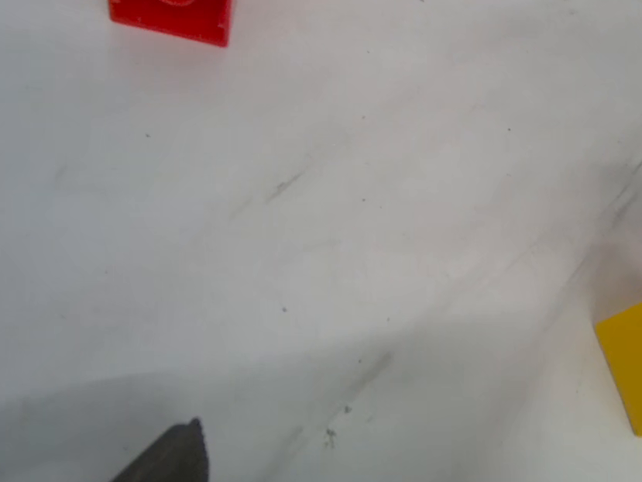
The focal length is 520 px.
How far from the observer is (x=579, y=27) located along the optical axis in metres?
0.208

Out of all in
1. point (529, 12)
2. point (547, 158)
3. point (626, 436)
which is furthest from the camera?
point (529, 12)

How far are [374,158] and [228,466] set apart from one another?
8.4 cm

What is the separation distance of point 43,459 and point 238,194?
0.064 metres

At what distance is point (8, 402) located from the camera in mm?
124

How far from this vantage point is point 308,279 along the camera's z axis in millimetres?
144

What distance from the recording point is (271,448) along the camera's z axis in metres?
0.129

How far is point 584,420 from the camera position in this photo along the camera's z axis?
0.468 feet

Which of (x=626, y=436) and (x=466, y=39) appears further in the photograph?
(x=466, y=39)

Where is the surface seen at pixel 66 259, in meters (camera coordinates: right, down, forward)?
(-0.054, 0.002, 0.135)

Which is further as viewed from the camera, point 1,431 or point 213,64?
point 213,64

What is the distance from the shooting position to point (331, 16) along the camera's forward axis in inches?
7.05

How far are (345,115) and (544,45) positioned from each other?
0.100 m

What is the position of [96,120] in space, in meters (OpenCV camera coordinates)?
(-0.055, -0.030, 0.149)

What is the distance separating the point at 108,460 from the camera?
0.123 metres

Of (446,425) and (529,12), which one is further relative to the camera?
(529,12)

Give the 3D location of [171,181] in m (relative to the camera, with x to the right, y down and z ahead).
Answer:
(-0.036, -0.015, 0.146)

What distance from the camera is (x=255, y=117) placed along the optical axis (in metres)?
0.158

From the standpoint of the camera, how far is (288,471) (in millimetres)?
127

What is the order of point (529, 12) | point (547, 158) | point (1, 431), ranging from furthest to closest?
1. point (529, 12)
2. point (547, 158)
3. point (1, 431)

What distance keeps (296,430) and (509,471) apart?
5.5 centimetres

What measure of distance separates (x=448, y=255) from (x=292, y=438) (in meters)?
0.061
